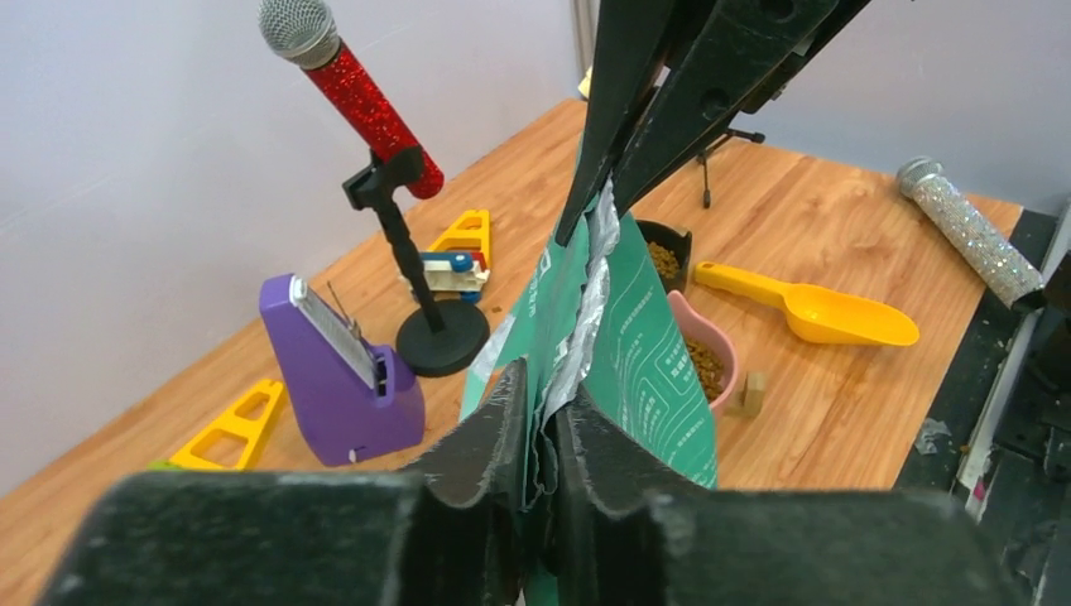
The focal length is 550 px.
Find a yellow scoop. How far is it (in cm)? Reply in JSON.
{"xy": [837, 318], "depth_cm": 51.9}
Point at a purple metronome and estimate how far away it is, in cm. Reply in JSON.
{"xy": [347, 378], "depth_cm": 47.9}
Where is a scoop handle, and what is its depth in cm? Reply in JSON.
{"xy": [719, 277], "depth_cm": 60.8}
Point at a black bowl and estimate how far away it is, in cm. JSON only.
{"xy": [659, 234], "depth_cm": 63.9}
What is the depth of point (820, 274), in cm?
62.1
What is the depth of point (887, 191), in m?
0.702
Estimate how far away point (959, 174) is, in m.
0.718
